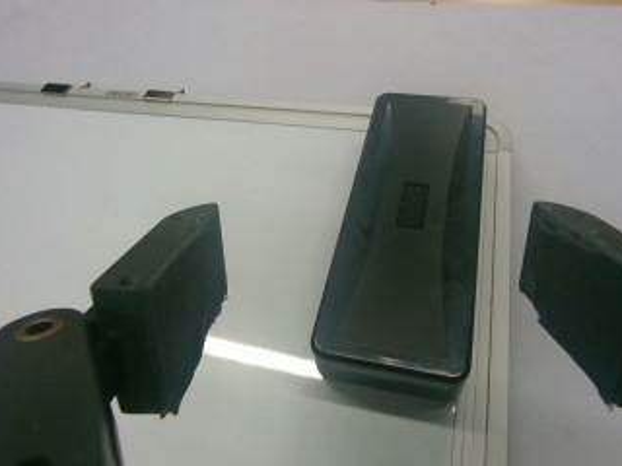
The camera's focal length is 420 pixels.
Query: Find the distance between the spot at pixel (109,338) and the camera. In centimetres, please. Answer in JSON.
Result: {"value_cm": 7.1}
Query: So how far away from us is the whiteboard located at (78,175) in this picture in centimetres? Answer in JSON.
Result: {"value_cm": 23.6}
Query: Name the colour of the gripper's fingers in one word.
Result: Black
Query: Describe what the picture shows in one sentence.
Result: A black whiteboard eraser rests near the corner of a blank whiteboard on a pale surface, between the two dark fingers of a gripper.
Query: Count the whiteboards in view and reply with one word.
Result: One
